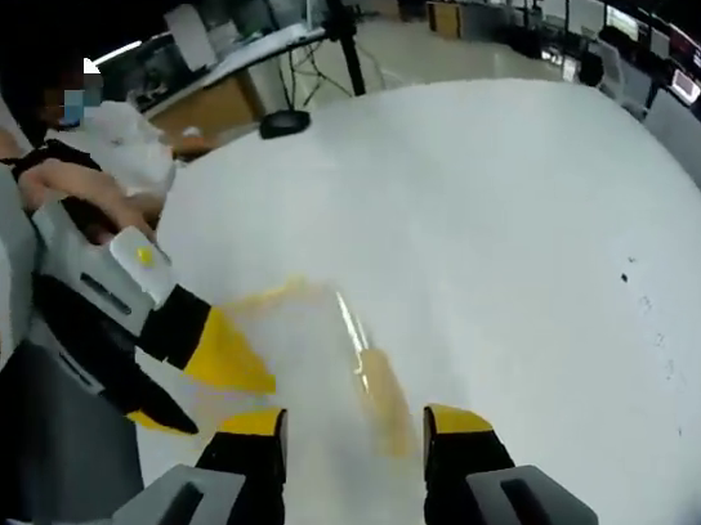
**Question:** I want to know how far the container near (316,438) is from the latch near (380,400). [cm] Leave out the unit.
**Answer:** 6.1

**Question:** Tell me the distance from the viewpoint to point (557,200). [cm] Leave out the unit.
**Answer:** 25.9

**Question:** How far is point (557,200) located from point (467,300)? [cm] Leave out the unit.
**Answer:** 19.3

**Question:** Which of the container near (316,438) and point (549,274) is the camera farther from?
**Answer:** point (549,274)

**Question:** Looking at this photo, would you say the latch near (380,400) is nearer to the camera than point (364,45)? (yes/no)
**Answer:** yes

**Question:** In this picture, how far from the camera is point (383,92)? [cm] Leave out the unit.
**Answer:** 46.2

